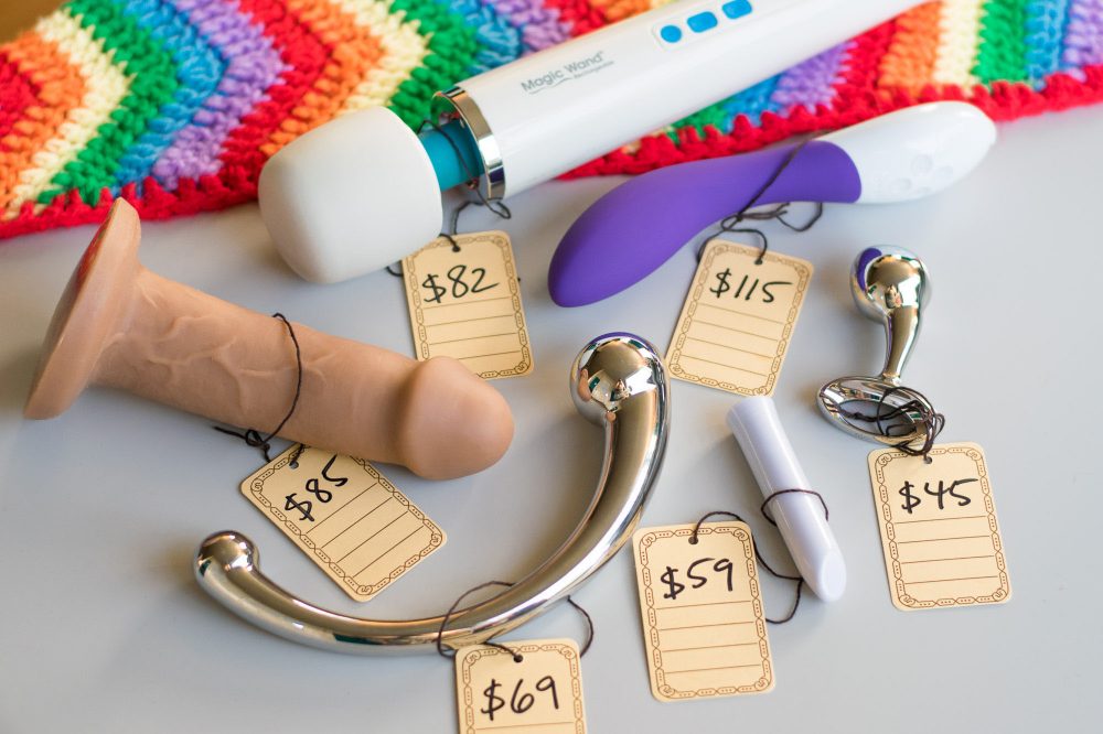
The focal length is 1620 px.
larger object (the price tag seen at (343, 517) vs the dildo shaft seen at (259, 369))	the dildo shaft
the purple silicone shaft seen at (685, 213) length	12.9cm
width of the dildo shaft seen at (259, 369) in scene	4.1cm
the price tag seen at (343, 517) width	4.2cm
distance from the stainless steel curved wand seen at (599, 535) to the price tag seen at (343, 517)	9.9cm
